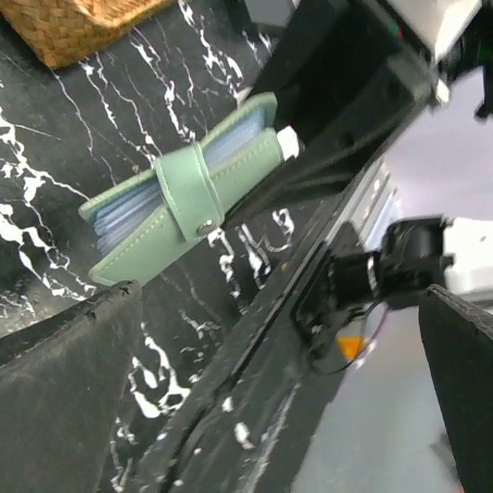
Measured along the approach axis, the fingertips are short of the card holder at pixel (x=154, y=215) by 5.6 cm.
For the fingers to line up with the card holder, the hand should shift 5.5 cm to the left.
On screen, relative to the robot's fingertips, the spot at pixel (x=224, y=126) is higher.
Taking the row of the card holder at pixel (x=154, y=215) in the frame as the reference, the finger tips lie below it.
